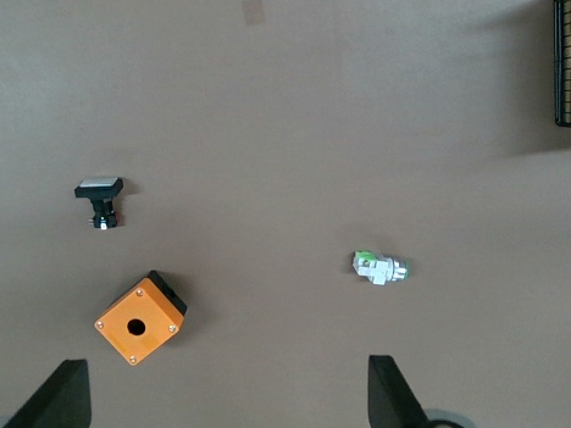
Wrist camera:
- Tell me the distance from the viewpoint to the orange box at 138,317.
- It's 555 mm away.
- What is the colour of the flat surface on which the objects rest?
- The surface is greyish-brown.
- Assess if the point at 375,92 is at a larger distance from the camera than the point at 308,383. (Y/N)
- N
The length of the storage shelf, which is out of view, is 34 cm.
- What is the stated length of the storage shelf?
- The stated length of the storage shelf is 34 cm.
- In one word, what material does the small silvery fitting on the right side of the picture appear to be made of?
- Metal
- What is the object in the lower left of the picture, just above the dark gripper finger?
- An orange and black block with a round hole
